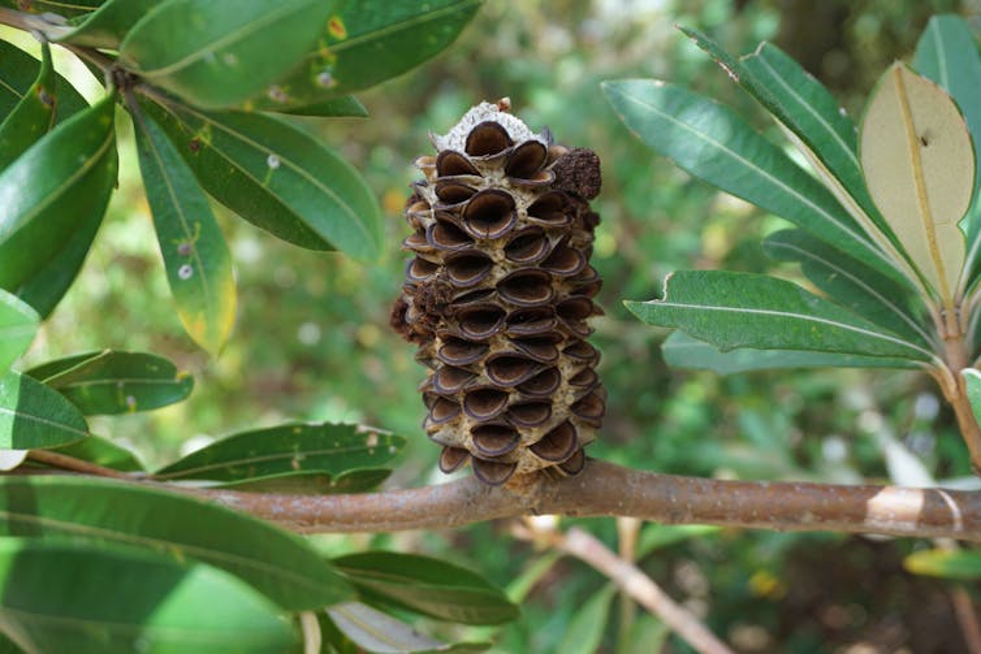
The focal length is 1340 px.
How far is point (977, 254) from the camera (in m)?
0.468
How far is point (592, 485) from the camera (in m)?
0.453
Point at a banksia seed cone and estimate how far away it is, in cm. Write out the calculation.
Location: (504, 298)
Edges: (493, 105), (509, 477)
Span in the image = √((509 - 493)² + (477 - 105)²) = 372 px
Physical span ≈ 12.1 cm
Depth = focal length · physical span / span in the image = 1340 · 12.1 / 372 = 43.6 cm
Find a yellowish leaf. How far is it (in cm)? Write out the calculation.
Location: (919, 172)
Edges: (898, 63), (947, 304)
Span in the image = √((947 - 898)² + (304 - 63)²) = 246 px
Physical span ≈ 7.8 cm
Depth = focal length · physical span / span in the image = 1340 · 7.8 / 246 = 42.5 cm
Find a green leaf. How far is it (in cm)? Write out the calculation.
Location: (766, 317)
Edges: (629, 302), (930, 354)
Span in the image = √((930 - 629)² + (354 - 302)²) = 305 px
Physical span ≈ 9.6 cm
Depth = focal length · physical span / span in the image = 1340 · 9.6 / 305 = 42.2 cm
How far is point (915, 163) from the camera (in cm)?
41.8
